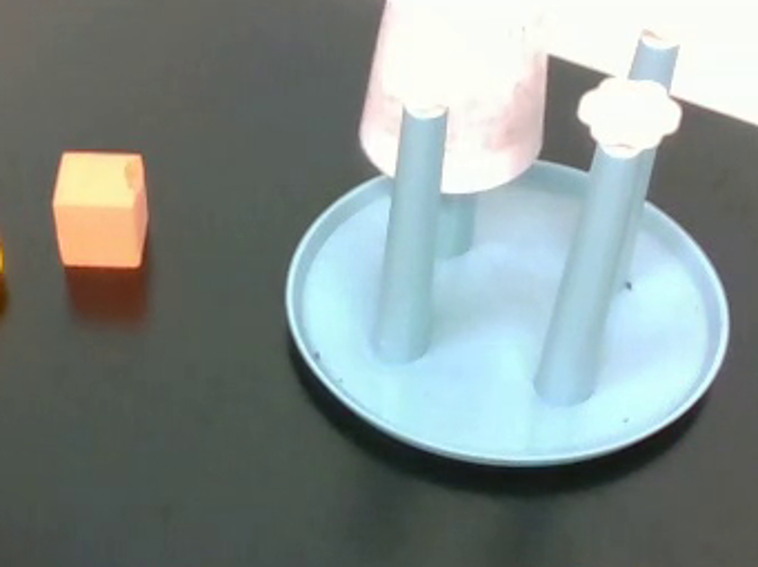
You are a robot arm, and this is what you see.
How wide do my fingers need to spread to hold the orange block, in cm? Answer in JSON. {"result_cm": 4.2}
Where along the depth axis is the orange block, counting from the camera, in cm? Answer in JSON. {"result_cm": 62.2}
